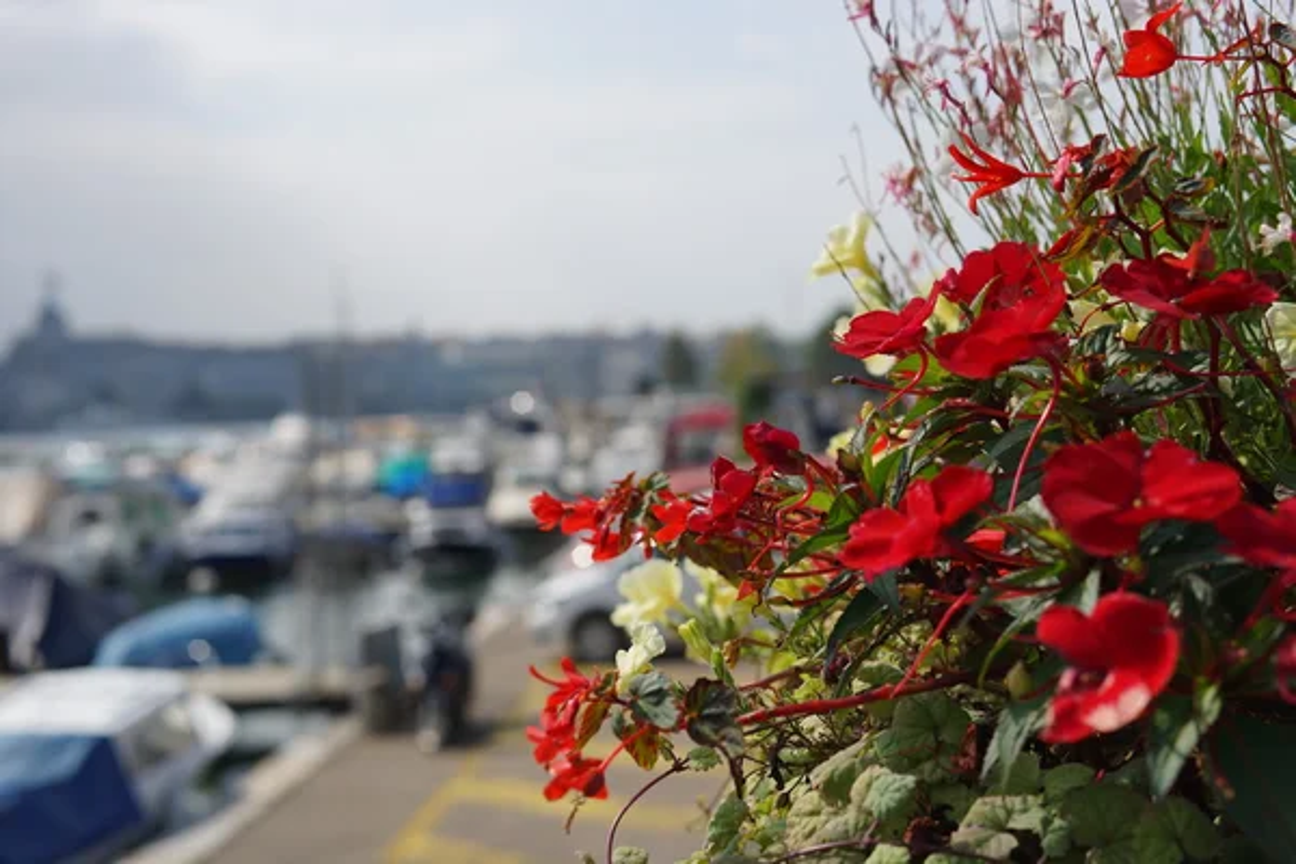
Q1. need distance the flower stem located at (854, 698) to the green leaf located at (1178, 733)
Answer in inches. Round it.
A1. 4 in

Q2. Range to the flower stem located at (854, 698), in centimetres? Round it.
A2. 60 cm

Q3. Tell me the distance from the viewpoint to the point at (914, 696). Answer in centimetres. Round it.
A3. 60 cm

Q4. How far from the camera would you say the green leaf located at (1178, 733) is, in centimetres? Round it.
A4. 55 cm

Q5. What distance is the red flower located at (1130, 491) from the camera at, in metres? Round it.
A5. 0.56 m

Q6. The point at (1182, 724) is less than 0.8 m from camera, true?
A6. yes

